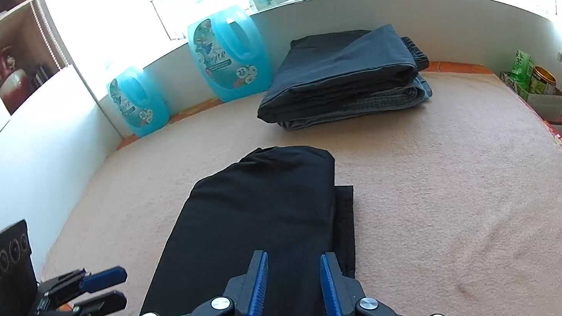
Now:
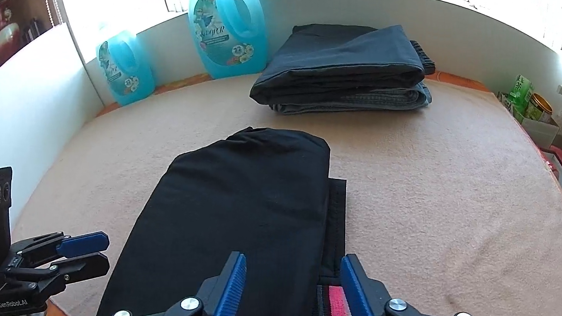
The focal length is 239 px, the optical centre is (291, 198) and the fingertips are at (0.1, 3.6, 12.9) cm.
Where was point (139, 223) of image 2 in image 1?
[168, 246]
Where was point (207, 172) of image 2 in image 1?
[224, 194]
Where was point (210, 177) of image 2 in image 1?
[226, 198]
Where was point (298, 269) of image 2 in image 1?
[309, 272]
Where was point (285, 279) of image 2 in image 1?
[298, 282]
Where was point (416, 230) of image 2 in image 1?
[424, 225]
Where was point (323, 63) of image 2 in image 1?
[320, 75]
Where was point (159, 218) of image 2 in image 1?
[185, 239]
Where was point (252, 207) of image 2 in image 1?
[265, 221]
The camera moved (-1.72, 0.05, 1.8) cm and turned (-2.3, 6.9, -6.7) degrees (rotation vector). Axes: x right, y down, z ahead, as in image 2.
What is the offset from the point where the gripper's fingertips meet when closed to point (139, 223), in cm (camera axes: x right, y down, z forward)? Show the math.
Same point in image 1: (168, 246)
Lens distortion: too large to triangulate
Depth by eye: about 18.7 cm
Right of the camera: about -14.0 cm
Down from the camera: about 2.3 cm
From the fingertips = (right, down, depth) - fingertips = (-14.0, 2.3, 18.7) - (0.1, 3.6, 12.9) = (-14.1, -1.3, 5.8) cm
Is that point where the fingertips would close? no
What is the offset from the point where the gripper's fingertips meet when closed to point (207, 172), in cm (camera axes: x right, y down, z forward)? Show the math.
Same point in image 1: (224, 194)
Lens distortion: too large to triangulate
Depth by eye: about 21.2 cm
Right of the camera: about -7.7 cm
Down from the camera: about -2.4 cm
From the fingertips = (right, down, depth) - fingertips = (-7.7, -2.4, 21.2) - (0.1, 3.6, 12.9) = (-7.8, -6.0, 8.3) cm
Is that point where the fingertips would close? no
